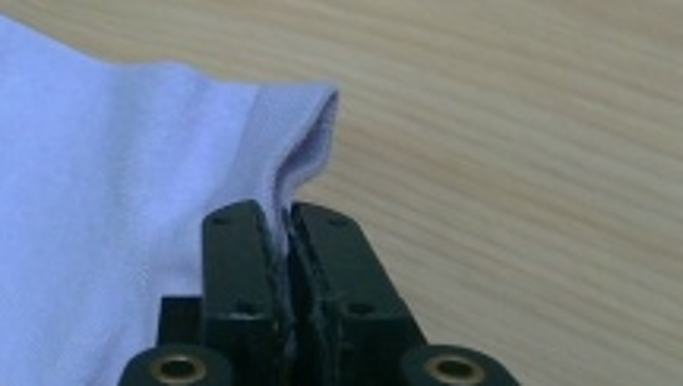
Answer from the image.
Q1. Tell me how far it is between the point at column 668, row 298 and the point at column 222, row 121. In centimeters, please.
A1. About 10.7 cm

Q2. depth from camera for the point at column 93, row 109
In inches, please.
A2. About 6.2 in

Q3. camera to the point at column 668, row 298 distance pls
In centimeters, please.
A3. About 16.8 cm

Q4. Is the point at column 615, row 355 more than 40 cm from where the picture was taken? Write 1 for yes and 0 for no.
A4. 0

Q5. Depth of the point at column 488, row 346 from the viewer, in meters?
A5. About 0.159 m

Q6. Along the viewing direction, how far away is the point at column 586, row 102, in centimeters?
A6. About 20.1 cm

